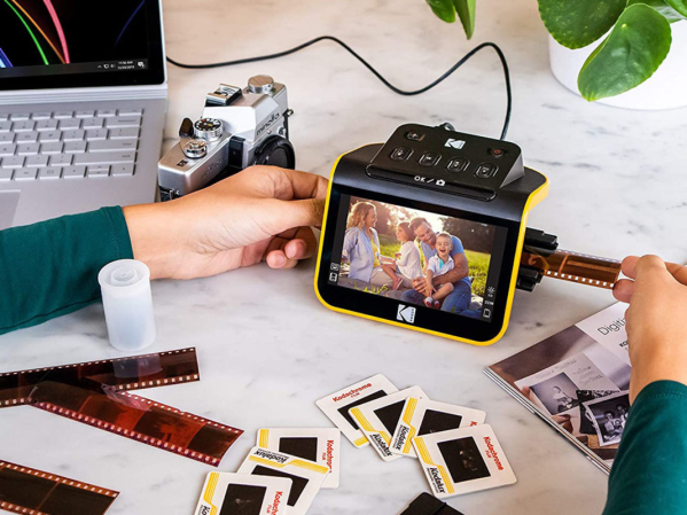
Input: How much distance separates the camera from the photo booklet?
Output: approx. 768 millimeters
